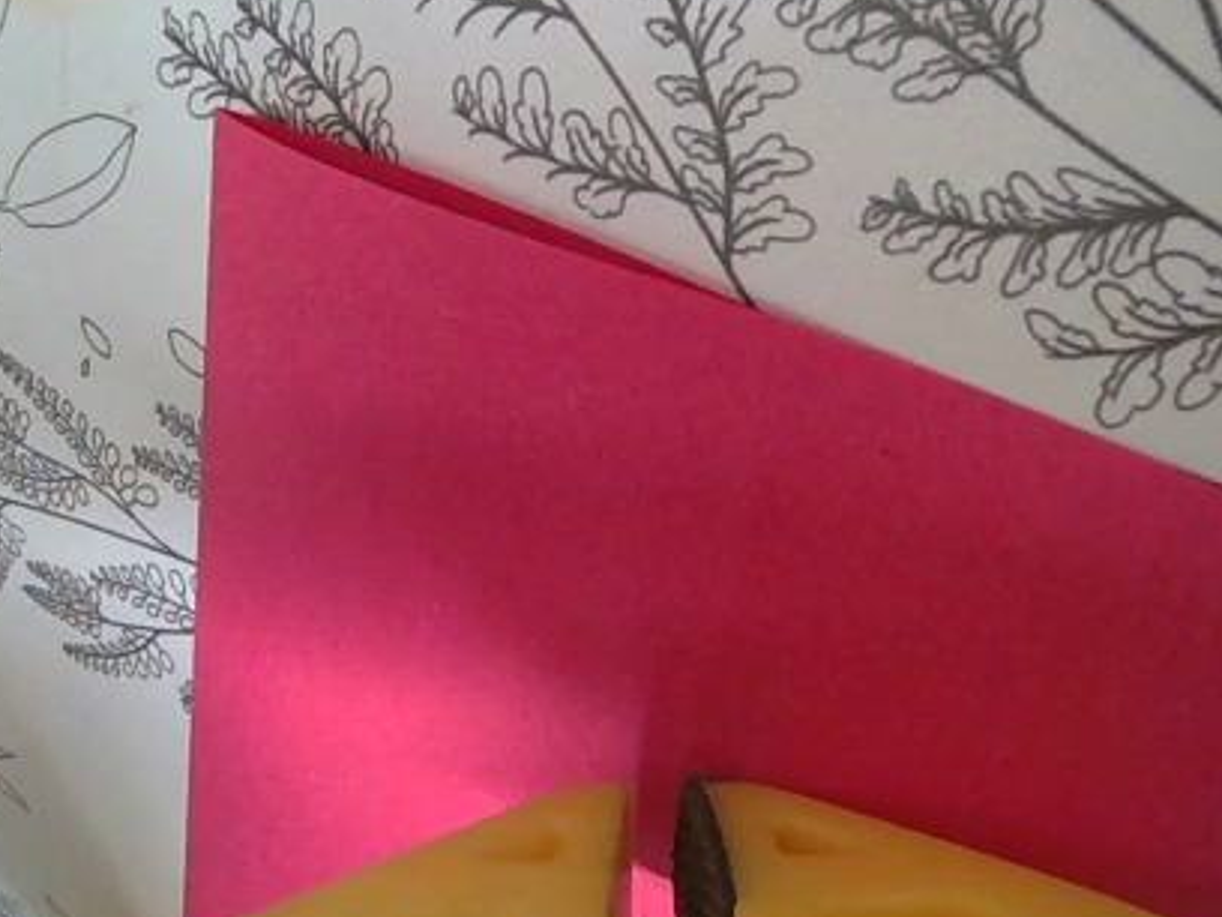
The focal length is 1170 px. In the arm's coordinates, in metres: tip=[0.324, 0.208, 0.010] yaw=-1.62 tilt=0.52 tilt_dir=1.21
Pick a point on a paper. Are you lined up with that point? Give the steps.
Paper: at (561, 519)
Spot straight below the gripper: (673, 831)
Offset right in the image ≈ -0.008 m
Offset up in the image ≈ 0.026 m
Image right, in the arm's axes = (cos(yaw), sin(yaw)) = (cos(-1.62), sin(-1.62)) = (-0.049, -0.999)
Image up, in the arm's axes = (-sin(yaw), cos(yaw)) = (0.999, -0.049)
Move = offset right * image right + offset up * image up = -0.008 * (-0.049, -0.999) + 0.026 * (0.999, -0.049) = (0.026, 0.007) m
Target = tip + move = (0.324, 0.208) + (0.026, 0.007) = (0.350, 0.215) m
Distance to move = sqrt(0.026^2 + 0.007^2) = 0.027 m
Lined up (within 0.02 m)? 0.027 >= 0.02, so no
